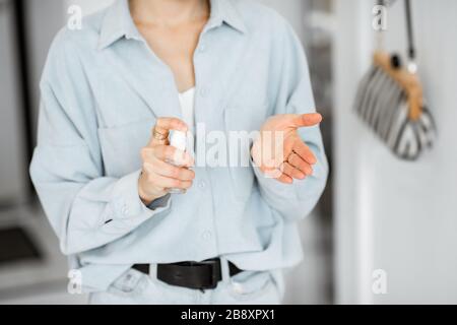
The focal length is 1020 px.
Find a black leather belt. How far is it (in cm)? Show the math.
Location: (191, 273)
Edge pixels: (132, 267), (242, 271)
Span in pixels = √((242 - 132)² + (271 - 267)²) = 110 px
Actual span ≈ 19.5 cm
Depth = focal length · actual span / span in pixels = 1020 · 19.5 / 110 = 180.8 cm
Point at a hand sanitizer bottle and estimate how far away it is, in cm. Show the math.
Location: (180, 145)
Edge pixels: (176, 193), (179, 131)
Span in pixels = √((179 - 176)² + (193 - 131)²) = 62 px
Actual span ≈ 9.6 cm
Depth = focal length · actual span / span in pixels = 1020 · 9.6 / 62 = 157.9 cm
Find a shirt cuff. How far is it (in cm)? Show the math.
Location: (133, 201)
Edge pixels: (113, 191), (162, 210)
Span in pixels = √((162 - 113)² + (210 - 191)²) = 53 px
Actual span ≈ 8.8 cm
Depth = focal length · actual span / span in pixels = 1020 · 8.8 / 53 = 169.4 cm
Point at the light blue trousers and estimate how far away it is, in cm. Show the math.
Location: (177, 295)
Edge pixels: (89, 297), (282, 286)
Span in pixels = √((282 - 89)² + (297 - 286)²) = 193 px
Actual span ≈ 34.9 cm
Depth = focal length · actual span / span in pixels = 1020 · 34.9 / 193 = 184.4 cm
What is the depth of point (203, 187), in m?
1.774
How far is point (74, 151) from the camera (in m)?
1.737
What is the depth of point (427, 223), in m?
2.138
